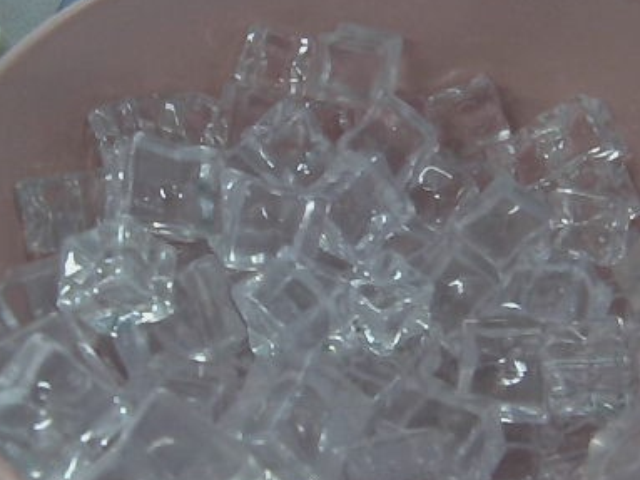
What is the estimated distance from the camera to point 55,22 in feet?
0.667

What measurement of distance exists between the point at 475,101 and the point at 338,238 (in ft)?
0.249

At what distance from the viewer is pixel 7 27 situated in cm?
37.2

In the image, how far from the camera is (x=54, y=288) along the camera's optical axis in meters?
0.170

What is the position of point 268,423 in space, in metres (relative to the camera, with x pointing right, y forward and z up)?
(-0.010, 0.157, -0.037)

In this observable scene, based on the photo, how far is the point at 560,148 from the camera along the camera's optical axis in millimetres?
228

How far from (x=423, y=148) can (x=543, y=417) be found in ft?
0.279

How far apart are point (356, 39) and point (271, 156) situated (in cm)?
5.2

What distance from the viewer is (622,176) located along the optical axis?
0.220 m

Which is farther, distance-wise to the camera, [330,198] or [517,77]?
[517,77]

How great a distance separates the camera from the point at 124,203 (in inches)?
7.59

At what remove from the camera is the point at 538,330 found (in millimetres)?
193

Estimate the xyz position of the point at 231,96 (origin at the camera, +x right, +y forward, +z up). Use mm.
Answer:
(-27, 238, 43)

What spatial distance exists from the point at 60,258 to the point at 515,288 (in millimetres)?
113

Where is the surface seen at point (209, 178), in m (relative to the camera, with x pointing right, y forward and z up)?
(-0.028, 0.201, 0.016)

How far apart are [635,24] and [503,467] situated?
0.423 ft

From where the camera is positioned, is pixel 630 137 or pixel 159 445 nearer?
pixel 159 445

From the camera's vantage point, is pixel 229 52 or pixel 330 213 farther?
pixel 229 52

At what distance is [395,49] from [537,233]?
7.5cm

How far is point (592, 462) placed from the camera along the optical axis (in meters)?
0.164

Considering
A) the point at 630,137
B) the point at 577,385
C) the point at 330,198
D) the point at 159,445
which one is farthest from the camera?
the point at 630,137

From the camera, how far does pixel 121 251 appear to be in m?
0.172

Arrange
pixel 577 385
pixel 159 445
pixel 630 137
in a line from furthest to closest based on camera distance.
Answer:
pixel 630 137 → pixel 577 385 → pixel 159 445
